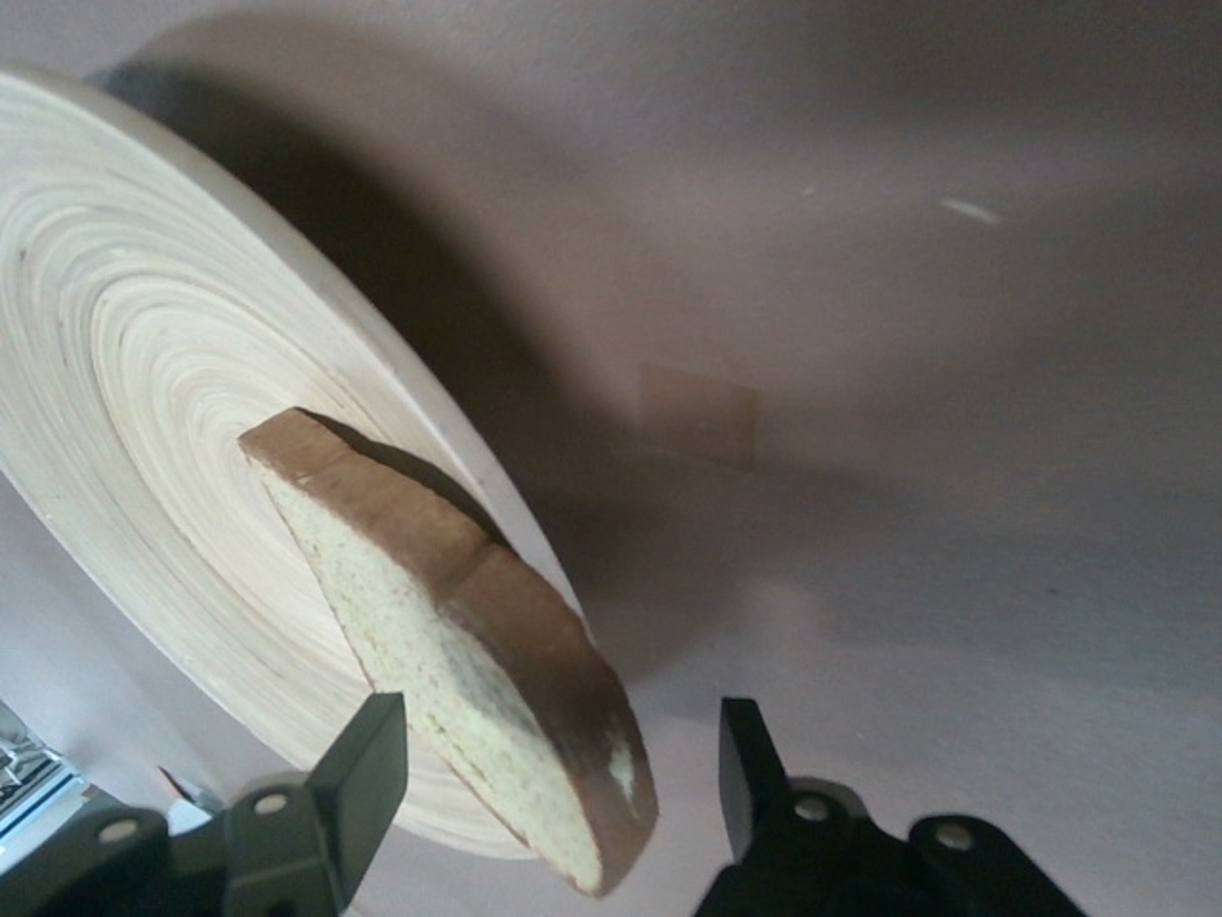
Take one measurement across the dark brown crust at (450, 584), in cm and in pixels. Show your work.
Actual span ≈ 12.8 cm
Edges: (333, 434), (648, 838)
Apparent span = √((648 - 333)² + (838 - 434)²) = 512 px
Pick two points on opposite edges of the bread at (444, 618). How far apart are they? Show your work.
Actual span ≈ 14.7 cm
Edges: (262, 427), (650, 833)
Apparent span = √((650 - 262)² + (833 - 427)²) = 562 px
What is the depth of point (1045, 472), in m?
0.140
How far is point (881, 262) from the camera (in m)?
0.134
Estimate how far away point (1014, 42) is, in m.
0.107
